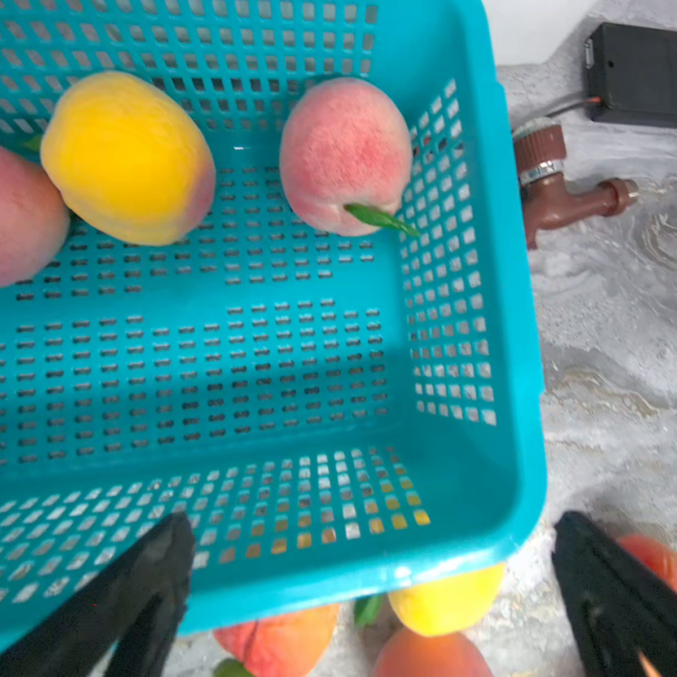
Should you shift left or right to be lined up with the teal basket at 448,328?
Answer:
right
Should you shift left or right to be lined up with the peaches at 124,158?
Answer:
left
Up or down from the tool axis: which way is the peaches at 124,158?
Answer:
up
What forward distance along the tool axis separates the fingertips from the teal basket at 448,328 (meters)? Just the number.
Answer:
0.127
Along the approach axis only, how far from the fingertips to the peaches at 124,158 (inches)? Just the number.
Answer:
4.9
